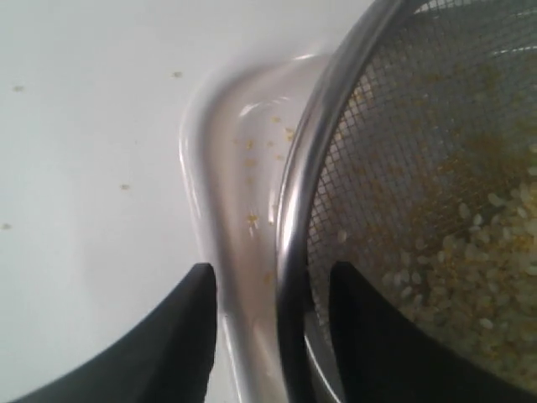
How far left or right should I steer the arm to line up with the sieve? Use cm. Answer in JSON. Count right as positive. -> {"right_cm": 4.6}
How far above or below the gripper's pointing line does the sieve sit in the in-hand camera? Use cm. Answer in JSON. Positive means up. -> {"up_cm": 4.1}
